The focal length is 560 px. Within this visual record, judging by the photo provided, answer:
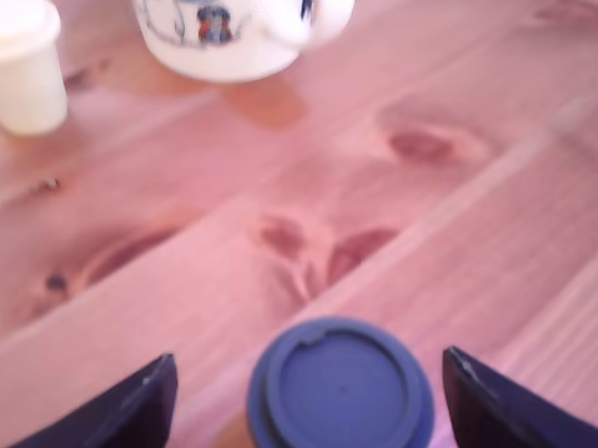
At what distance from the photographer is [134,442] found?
0.329 feet

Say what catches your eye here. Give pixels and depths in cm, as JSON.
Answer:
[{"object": "black capsule", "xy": [341, 411], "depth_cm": 10.4}]

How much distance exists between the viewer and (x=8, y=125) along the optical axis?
20.0cm

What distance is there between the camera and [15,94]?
187 millimetres

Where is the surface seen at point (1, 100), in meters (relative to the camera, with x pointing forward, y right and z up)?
(0.189, -0.099, 0.041)

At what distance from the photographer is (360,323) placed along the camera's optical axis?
115mm

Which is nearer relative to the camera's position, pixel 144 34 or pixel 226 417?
pixel 226 417

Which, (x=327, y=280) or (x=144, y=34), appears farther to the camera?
(x=144, y=34)

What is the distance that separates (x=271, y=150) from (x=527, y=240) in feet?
0.304

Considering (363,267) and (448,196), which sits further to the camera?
(448,196)

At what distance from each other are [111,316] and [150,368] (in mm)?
47

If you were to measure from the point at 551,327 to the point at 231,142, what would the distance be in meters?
0.122

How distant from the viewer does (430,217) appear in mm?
190

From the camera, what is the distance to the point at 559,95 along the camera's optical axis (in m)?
0.235

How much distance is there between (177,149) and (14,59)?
58 mm

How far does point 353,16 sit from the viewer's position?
264 millimetres

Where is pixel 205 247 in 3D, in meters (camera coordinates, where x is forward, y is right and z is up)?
(0.176, -0.030, -0.007)

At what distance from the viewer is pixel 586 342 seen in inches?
6.45
